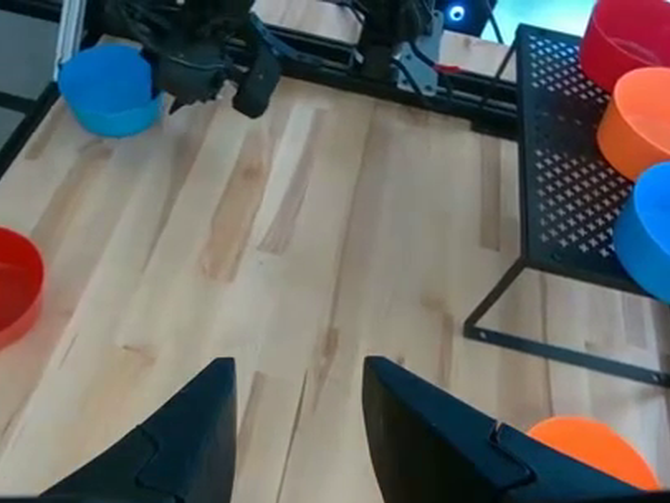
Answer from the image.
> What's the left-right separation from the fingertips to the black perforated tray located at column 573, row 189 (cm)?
Right: 25.2cm.
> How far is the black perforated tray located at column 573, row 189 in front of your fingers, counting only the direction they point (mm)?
357mm.
